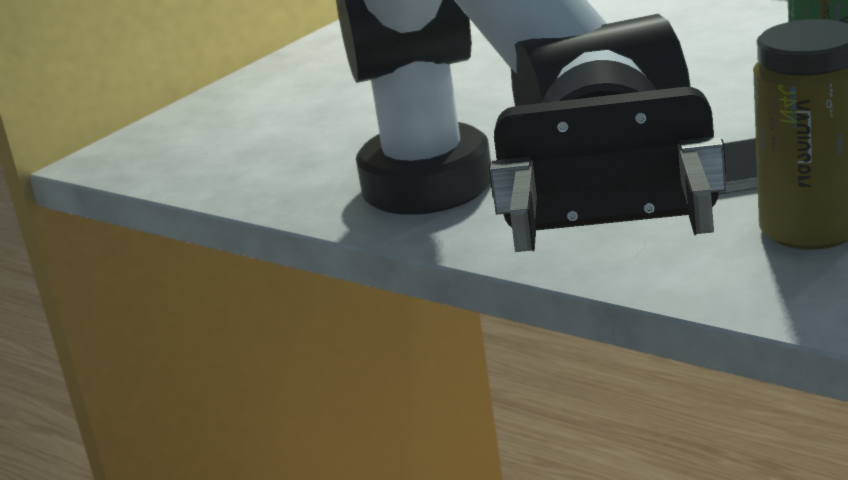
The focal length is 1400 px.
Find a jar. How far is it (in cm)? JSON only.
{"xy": [802, 133], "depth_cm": 83.3}
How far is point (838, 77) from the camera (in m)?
0.819
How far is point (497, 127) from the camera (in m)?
0.623
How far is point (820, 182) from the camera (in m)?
0.845
